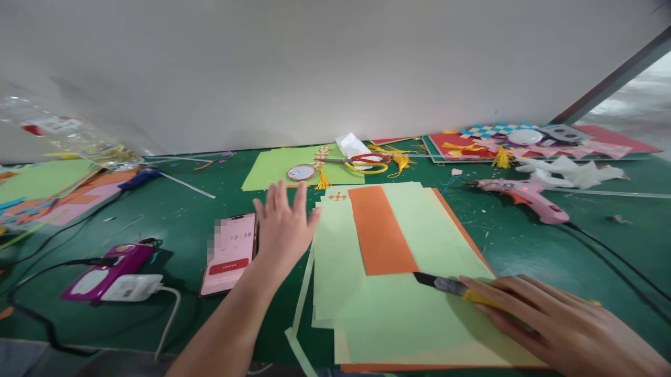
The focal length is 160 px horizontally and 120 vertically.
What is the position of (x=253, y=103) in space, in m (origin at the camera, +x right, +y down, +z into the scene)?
(-0.287, -0.403, 0.577)

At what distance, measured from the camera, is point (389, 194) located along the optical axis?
0.337 meters

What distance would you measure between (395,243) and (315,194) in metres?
0.199

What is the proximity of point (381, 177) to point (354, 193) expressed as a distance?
93 millimetres

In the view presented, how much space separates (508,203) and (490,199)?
28 mm

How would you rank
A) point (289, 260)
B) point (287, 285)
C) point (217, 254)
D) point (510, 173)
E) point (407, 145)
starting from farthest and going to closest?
1. point (407, 145)
2. point (510, 173)
3. point (217, 254)
4. point (287, 285)
5. point (289, 260)

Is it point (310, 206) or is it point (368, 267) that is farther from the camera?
point (310, 206)

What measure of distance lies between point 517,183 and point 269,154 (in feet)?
1.957

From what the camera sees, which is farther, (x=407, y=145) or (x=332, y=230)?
(x=407, y=145)

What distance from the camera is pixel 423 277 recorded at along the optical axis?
22.2 centimetres

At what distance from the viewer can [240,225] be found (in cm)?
31.5

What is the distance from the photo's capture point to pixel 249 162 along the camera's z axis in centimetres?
49.3

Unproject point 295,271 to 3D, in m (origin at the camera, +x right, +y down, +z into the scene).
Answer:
(-0.059, 0.169, 0.250)

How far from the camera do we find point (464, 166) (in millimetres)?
375

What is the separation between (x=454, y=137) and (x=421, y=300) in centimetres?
49.7

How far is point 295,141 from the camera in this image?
540mm

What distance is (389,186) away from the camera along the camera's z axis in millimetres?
358

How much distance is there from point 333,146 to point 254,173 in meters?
0.254

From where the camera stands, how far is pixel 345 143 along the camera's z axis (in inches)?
17.36

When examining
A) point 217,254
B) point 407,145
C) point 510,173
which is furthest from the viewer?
point 407,145

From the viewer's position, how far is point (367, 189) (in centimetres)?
35.8

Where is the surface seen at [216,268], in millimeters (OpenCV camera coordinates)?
(-186, 168, 257)
